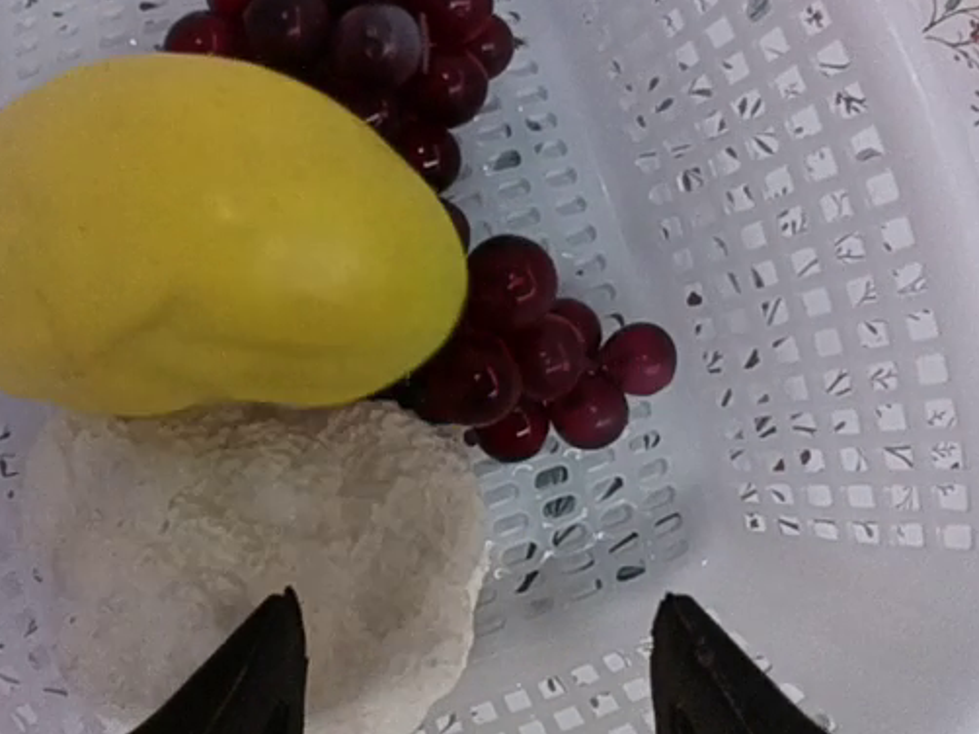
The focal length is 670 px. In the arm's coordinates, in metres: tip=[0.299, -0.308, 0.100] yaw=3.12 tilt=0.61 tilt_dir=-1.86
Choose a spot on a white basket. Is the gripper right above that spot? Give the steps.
White basket: pixel (714, 125)
Spot straight below the gripper: (453, 577)
Gap right in the image ≈ 0.073 m
Gap up in the image ≈ 0.106 m
Image right, in the arm's axes = (cos(yaw), sin(yaw)) = (cos(3.12), sin(3.12)) = (-1.000, 0.022)
Image up, in the arm's axes = (-sin(yaw), cos(yaw)) = (-0.022, -1.000)
Move = gap right × image right + gap up × image up = 0.073 × (-1.000, 0.022) + 0.106 × (-0.022, -1.000) = (-0.075, -0.104) m
Target = tip + move = (0.299, -0.308) + (-0.075, -0.104) = (0.224, -0.412) m
Distance to move = √((-0.075)² + (-0.104)²) = 0.128 m
Lined up (within 0.02 m)? 0.128 ≥ 0.02, so no
